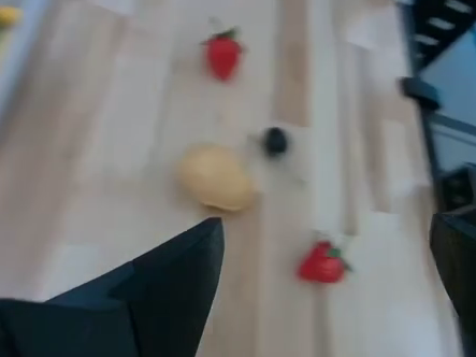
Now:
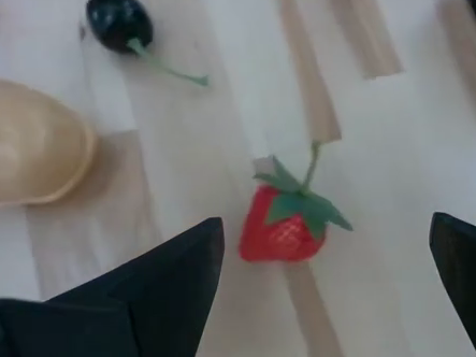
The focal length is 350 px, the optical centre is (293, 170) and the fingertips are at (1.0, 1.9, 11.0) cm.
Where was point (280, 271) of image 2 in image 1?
[312, 290]
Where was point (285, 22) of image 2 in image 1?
[344, 170]
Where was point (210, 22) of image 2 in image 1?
[313, 156]
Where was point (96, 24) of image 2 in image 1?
[270, 142]
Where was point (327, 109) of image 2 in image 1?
[353, 218]
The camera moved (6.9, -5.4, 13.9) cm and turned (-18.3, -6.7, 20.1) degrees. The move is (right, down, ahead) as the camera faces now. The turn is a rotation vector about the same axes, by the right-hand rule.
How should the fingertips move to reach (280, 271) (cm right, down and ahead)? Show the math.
Match in image 1: (312, 290)
Lens distortion: small
Without the rotation = (312, 290) rotated by (18.3, 6.7, -20.1) degrees = (371, 157)
Parallax in y = 157 - 271 = -114 px
Pixels from centre = 157 - 170 = -13 px
Depth = (focal length * move down - pixels from centre * move ahead) / parallax = (350 * (-5.4) - (-13) * 13.9) / (-114) = (-1890 - (-180.7)) / (-114) = -1709.3 / (-114) = 15.0 cm
Right of the camera = (x - centre x) * depth / focal length = (280 - 293) * 15.0 / 350 = -0.6 cm
Down from the camera = (y - centre y) * depth / focal length = (271 - 170) * 15.0 / 350 = 4.3 cm
Offset = (right, down, depth) - fingertips = (-0.6, 4.3, 15.0) - (1.0, 1.9, 11.0) = (-1.6, 2.4, 4.0) cm
Is that point where the fingertips would close? no
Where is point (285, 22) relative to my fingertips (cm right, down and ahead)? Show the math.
Match in image 1: (344, 170)
Lens distortion: small
Without the rotation = (344, 170) rotated by (18.3, 6.7, -20.1) degrees = (367, 28)
Parallax in x = 367 - 285 = 82 px
Pixels from centre = 367 - 293 = 74 px
Depth = (focal length * move right - pixels from centre * move ahead) / parallax = (350 * 6.9 - 74 * 13.9) / 82 = (2415 - 1028.6) / 82 = 1386.4 / 82 = 16.9 cm
Right of the camera = (x - centre x) * depth / focal length = (285 - 293) * 16.9 / 350 = -0.4 cm
Down from the camera = (y - centre y) * depth / focal length = (22 - 170) * 16.9 / 350 = -7.1 cm
Offset = (right, down, depth) - fingertips = (-0.4, -7.1, 16.9) - (1.0, 1.9, 11.0) = (-1.4, -9.0, 5.9) cm
Is that point where the fingertips would close? no
